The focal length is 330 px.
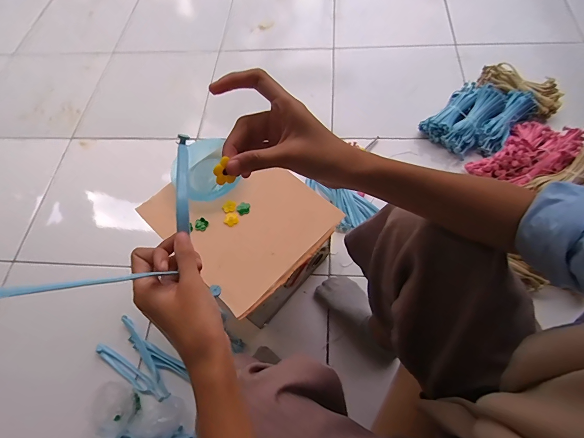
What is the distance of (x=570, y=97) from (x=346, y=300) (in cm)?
108.1

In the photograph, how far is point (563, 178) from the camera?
63.0 centimetres

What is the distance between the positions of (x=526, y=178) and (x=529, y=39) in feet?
3.501

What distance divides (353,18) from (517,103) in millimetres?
770

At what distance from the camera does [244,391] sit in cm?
29.4

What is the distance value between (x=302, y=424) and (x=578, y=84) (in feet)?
4.371

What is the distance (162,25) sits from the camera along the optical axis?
1168 millimetres

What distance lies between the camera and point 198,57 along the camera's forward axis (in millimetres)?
1087

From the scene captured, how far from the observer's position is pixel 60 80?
3.465 ft

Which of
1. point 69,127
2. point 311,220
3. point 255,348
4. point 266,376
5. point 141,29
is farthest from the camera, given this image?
point 141,29

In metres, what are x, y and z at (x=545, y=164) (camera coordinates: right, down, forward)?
(0.534, -0.114, 0.688)

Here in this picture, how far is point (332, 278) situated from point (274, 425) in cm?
46.7

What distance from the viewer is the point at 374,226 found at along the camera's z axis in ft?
1.621

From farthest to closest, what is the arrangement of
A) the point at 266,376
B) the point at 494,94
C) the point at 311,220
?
the point at 494,94 > the point at 311,220 > the point at 266,376

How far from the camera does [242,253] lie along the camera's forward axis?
0.530 m

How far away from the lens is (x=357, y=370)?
25.95 inches

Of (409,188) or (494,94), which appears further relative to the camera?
(494,94)

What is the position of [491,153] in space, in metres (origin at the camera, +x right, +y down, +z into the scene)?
(0.498, -0.164, 0.813)

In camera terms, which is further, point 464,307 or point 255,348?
point 255,348

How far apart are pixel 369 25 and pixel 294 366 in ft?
4.535

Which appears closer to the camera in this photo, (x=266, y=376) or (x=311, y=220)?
(x=266, y=376)

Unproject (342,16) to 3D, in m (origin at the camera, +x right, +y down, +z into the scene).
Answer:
(0.202, -0.807, 1.299)

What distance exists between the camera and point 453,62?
3.384 feet
